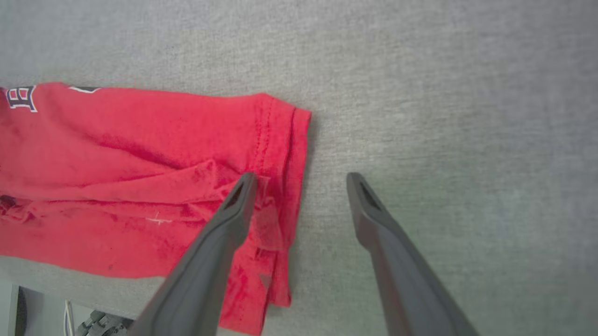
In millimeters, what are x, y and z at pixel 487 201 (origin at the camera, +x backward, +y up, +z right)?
(-100, -16, 84)

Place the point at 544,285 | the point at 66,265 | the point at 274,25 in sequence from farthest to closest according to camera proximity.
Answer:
1. the point at 66,265
2. the point at 274,25
3. the point at 544,285

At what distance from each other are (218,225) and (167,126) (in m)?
0.101

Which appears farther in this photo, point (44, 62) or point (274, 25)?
point (44, 62)

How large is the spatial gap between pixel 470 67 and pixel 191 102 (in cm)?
15.0

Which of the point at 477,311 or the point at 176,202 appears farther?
the point at 176,202

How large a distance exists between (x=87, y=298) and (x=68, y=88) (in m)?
0.174

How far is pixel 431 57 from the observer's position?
108 millimetres

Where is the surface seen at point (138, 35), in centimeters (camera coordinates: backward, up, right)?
(-16.4, 9.5, -11.7)

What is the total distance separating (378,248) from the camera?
74 millimetres

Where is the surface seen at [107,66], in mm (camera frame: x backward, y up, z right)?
(-170, 75, -146)

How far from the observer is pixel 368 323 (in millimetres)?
113

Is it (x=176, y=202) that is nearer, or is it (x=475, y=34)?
(x=475, y=34)

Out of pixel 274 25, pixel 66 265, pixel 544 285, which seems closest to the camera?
pixel 544 285

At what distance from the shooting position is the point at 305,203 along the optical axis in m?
0.123

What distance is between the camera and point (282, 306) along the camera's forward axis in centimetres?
12.6

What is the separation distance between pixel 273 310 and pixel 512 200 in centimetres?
13.2

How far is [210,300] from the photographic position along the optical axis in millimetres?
61

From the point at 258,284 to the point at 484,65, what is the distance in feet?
0.524

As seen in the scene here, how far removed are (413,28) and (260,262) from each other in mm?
146

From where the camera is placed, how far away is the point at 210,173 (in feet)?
0.429

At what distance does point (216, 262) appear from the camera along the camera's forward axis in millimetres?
67

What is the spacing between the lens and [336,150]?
0.118m
